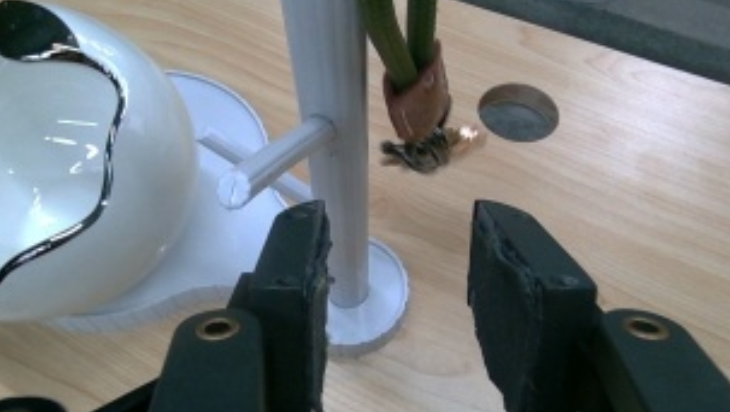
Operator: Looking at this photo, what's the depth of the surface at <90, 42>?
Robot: Its depth is about 20 cm.
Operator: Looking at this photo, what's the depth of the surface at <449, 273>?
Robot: Its depth is about 27 cm.
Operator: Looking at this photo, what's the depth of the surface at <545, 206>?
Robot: Its depth is about 29 cm.
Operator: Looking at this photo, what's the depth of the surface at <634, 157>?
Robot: Its depth is about 31 cm.
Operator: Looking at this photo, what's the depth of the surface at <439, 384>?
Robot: Its depth is about 24 cm.
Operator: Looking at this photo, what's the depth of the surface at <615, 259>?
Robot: Its depth is about 27 cm.
